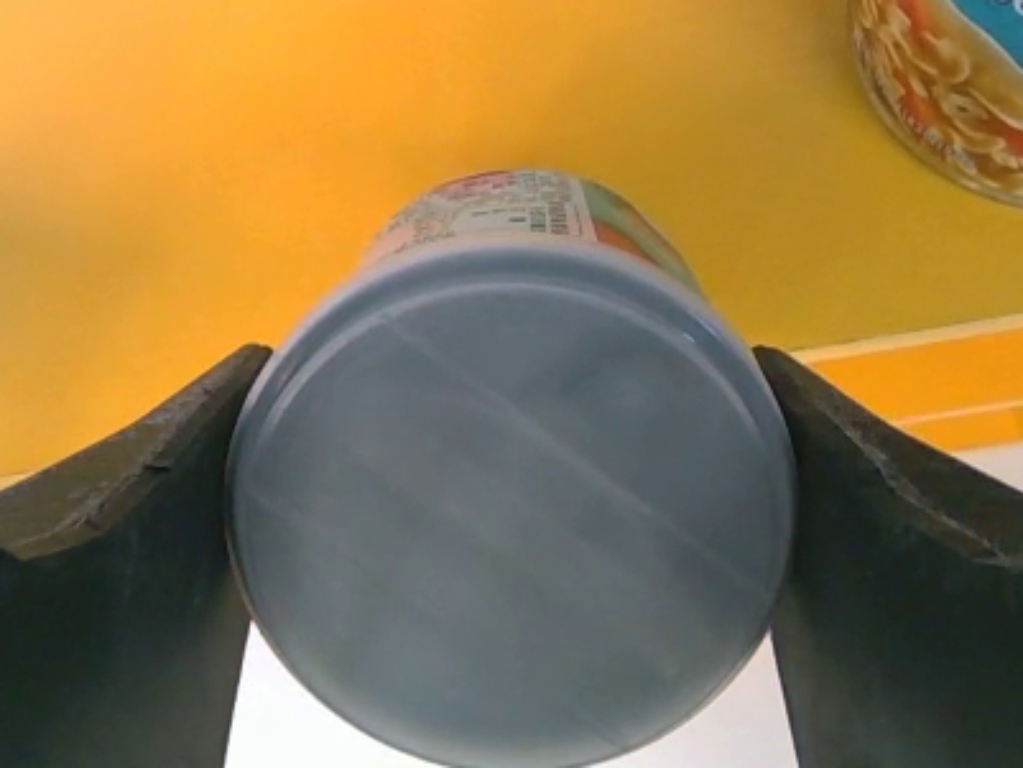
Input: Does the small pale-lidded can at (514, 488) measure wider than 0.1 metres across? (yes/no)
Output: No.
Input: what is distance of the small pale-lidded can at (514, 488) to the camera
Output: Around 0.112 metres.
